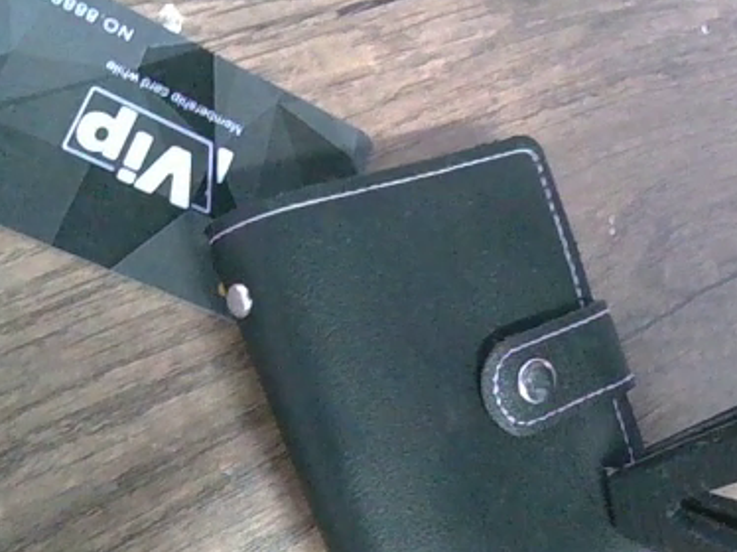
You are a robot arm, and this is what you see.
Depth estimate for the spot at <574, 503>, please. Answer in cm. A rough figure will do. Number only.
16
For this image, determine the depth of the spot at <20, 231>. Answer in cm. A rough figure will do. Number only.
15
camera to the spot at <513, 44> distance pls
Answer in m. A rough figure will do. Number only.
0.21
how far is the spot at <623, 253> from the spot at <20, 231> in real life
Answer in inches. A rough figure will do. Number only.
6
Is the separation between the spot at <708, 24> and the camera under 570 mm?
yes
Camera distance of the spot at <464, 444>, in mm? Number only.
156
